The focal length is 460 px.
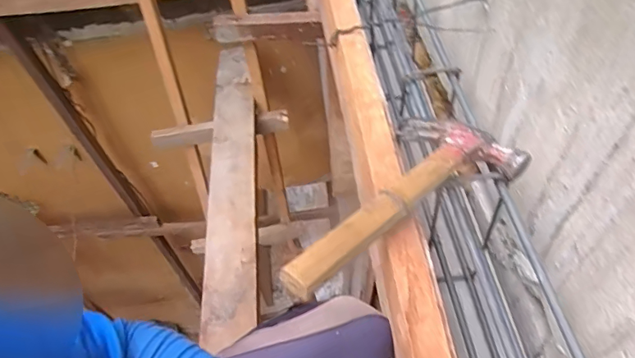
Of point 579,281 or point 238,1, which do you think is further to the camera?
point 238,1

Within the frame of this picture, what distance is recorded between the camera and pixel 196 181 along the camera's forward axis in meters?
2.152

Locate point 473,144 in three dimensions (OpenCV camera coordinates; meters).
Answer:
(0.156, -0.034, 0.463)

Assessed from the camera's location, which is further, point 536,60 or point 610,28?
point 536,60

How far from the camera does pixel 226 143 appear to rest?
1.293 m

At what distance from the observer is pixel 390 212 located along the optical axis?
387 mm

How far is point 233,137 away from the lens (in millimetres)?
1301

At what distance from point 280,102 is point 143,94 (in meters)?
0.565

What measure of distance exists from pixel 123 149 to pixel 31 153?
1.419 feet

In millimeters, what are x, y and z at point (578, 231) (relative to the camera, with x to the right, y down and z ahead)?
(255, 51, 452)

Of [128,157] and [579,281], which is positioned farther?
[128,157]

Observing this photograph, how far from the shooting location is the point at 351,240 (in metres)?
0.359

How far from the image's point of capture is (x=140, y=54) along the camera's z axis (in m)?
1.616

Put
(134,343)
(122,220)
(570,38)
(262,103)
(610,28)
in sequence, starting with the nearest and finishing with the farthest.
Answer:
(134,343)
(610,28)
(570,38)
(262,103)
(122,220)

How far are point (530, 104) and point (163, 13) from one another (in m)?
1.385

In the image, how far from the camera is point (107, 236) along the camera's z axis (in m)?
2.362

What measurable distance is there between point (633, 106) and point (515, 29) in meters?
0.189

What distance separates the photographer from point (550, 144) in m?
0.478

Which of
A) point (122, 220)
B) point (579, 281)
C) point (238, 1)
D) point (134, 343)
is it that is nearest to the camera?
point (134, 343)

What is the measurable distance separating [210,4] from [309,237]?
0.936 meters

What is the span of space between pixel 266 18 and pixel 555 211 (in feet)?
3.019

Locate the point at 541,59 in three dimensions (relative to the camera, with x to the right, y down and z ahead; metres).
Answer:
(0.224, -0.119, 0.465)

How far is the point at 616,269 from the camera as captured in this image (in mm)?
402
